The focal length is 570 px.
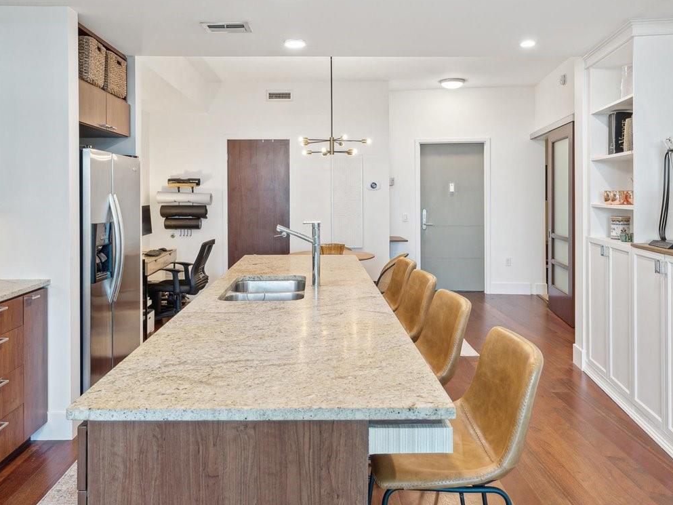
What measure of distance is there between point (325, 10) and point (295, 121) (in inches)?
148

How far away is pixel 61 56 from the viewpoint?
3.11m

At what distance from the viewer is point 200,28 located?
3517 millimetres

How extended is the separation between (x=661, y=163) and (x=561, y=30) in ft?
3.47

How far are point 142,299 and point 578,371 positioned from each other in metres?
3.44

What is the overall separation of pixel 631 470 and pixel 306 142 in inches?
148

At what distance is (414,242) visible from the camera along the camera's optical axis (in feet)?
25.0

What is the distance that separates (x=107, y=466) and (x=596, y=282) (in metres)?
3.70

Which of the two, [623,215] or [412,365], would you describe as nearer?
[412,365]

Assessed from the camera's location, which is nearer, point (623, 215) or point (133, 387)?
point (133, 387)

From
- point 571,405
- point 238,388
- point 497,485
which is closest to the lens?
point 238,388

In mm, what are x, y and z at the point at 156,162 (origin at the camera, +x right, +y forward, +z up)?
(-2207, 6916, 1118)

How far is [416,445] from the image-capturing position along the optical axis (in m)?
1.42

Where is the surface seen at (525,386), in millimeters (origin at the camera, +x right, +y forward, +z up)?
(533, 1677, -370)

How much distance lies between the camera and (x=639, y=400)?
3.48m

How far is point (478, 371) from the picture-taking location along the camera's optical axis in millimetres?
2095

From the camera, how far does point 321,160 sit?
693cm

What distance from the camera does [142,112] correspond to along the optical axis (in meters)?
6.56

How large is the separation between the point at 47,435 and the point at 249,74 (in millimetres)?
4422

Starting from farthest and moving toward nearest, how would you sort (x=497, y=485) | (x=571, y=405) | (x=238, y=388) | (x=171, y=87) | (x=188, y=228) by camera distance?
(x=188, y=228), (x=171, y=87), (x=571, y=405), (x=497, y=485), (x=238, y=388)

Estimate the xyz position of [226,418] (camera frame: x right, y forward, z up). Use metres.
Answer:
(-0.25, 1.33, -0.37)

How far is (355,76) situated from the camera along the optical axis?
6578 millimetres

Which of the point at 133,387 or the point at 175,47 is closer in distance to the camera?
the point at 133,387
